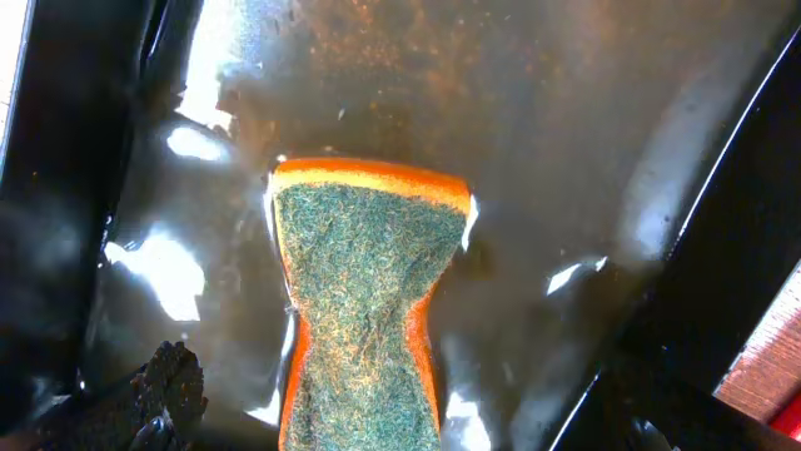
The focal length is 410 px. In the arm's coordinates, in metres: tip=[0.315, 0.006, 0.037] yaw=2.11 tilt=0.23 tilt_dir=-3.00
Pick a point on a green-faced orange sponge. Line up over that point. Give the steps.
Green-faced orange sponge: pixel (371, 217)
Spot straight below the gripper: (389, 291)
Error right in the image ≈ -0.007 m
Error up in the image ≈ 0.030 m
Image right, in the arm's axes = (cos(yaw), sin(yaw)) = (cos(2.11), sin(2.11)) = (-0.513, 0.858)
Image up, in the arm's axes = (-sin(yaw), cos(yaw)) = (-0.858, -0.513)
Move = error right × image right + error up × image up = -0.007 × (-0.513, 0.858) + 0.030 × (-0.858, -0.513) = (-0.022, -0.021) m
Target = tip + move = (0.315, 0.006) + (-0.022, -0.021) = (0.293, -0.015) m
Length of the move = √((-0.022)² + (-0.021)²) = 0.030 m
Lined up before the move (within 0.02 m)? 0.030 ≥ 0.02, so no
